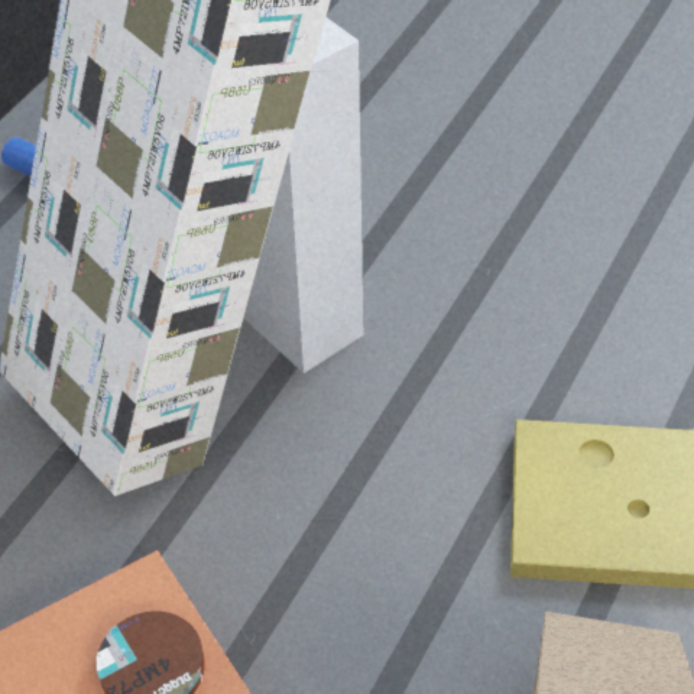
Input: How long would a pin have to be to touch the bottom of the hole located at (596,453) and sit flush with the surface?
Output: Roughly 0.3cm
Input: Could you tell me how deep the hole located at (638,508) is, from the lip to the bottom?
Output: Roughly 0.4cm
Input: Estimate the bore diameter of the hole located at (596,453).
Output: Roughly 1.4cm
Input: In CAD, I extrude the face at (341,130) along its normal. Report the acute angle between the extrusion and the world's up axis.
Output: Roughly 90 deg
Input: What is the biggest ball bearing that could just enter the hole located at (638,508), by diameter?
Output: Roughly 0.9cm
